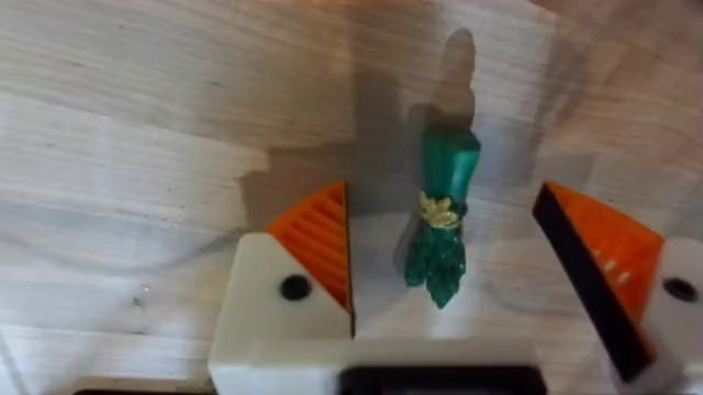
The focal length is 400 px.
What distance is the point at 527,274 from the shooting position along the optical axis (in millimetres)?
237

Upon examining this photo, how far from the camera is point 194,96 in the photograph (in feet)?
0.551

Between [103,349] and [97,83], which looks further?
[103,349]

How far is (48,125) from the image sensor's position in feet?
0.545

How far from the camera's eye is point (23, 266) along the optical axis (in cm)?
19.5

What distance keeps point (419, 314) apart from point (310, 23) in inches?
6.76

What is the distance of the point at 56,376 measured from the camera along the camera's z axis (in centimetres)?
23.1

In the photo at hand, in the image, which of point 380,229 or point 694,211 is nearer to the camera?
point 380,229

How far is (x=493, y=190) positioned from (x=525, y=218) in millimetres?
28

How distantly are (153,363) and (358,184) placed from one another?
0.537 feet

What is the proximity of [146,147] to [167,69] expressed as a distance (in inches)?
1.42

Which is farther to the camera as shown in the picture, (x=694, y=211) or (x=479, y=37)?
(x=694, y=211)

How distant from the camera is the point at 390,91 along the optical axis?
177mm

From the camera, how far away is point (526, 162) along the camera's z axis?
7.96 inches

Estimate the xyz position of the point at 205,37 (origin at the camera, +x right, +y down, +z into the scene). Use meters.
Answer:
(-0.056, -0.065, 0.158)

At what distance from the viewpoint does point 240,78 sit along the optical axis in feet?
0.548

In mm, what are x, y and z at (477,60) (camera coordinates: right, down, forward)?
(57, -62, 176)
